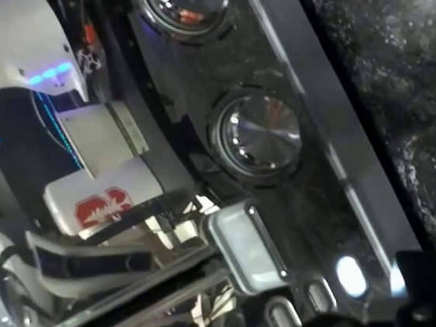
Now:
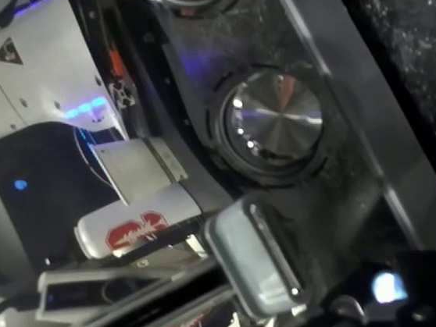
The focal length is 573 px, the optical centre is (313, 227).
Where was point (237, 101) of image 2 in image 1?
[233, 118]
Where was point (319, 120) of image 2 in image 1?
[298, 135]
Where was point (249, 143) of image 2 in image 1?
[241, 151]
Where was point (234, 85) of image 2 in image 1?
[228, 102]
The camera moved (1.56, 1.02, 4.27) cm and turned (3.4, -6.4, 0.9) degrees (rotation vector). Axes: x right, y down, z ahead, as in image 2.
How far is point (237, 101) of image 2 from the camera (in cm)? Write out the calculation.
Same point in image 1: (233, 118)
Lens distortion: small
With the camera's turn undone = (233, 118) rotated by (-3.4, 6.4, -0.9) degrees = (297, 155)
Parallax in x = 297 − 237 = 60 px
Pixels from centre = 297 − 313 = -16 px
Depth = (focal length × move right − pixels from centre × move ahead) ÷ parallax = (573 × 1.56 − (-16) × 4.27) ÷ 60 = (893.88 − (-68.32)) ÷ 60 = 962.2 ÷ 60 = 16.0 cm
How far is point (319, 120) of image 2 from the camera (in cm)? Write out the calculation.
Same point in image 1: (298, 135)
Lens distortion: small
With the camera's turn undone = (298, 135) rotated by (-3.4, 6.4, -0.9) degrees = (361, 169)
Parallax in y = 169 − 120 = 49 px
Pixels from centre = 169 − 227 = -58 px
Depth = (focal length × move down − pixels from centre × move ahead) ÷ parallax = (573 × 1.02 − (-58) × 4.27) ÷ 49 = (584.46 − (-247.66)) ÷ 49 = 832.12 ÷ 49 = 17.0 cm
